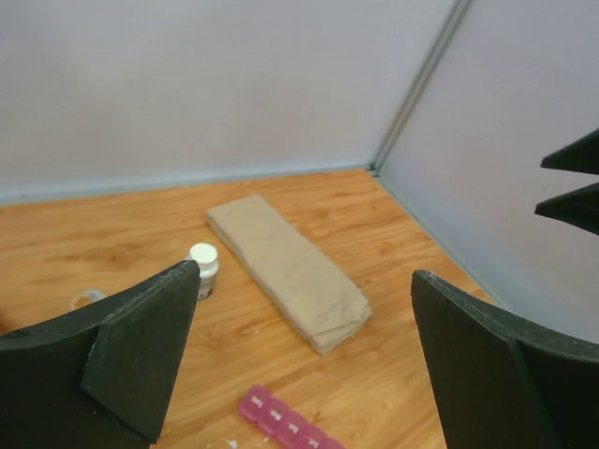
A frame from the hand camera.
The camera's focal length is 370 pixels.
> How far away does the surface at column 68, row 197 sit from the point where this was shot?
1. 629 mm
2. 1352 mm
1
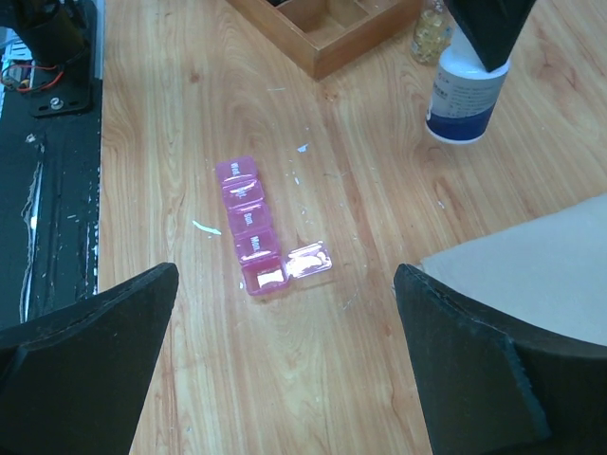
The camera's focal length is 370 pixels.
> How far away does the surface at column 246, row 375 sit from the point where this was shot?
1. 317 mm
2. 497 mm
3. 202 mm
1
